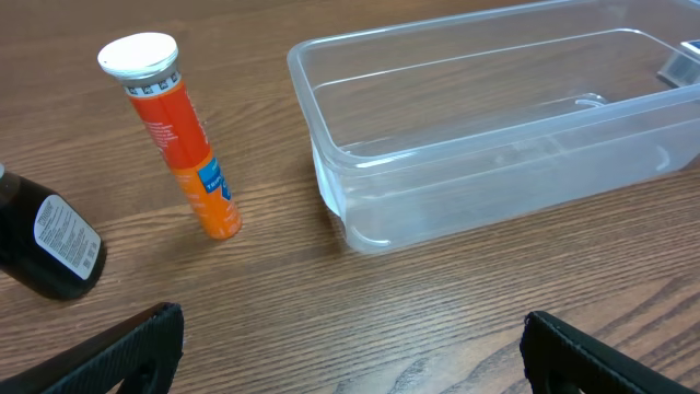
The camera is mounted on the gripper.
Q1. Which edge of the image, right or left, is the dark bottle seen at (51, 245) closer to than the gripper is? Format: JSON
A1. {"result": "left"}

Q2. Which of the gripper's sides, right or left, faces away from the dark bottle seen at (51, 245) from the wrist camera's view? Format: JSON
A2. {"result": "right"}

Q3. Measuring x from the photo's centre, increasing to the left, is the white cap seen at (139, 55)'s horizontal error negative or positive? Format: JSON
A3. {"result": "positive"}

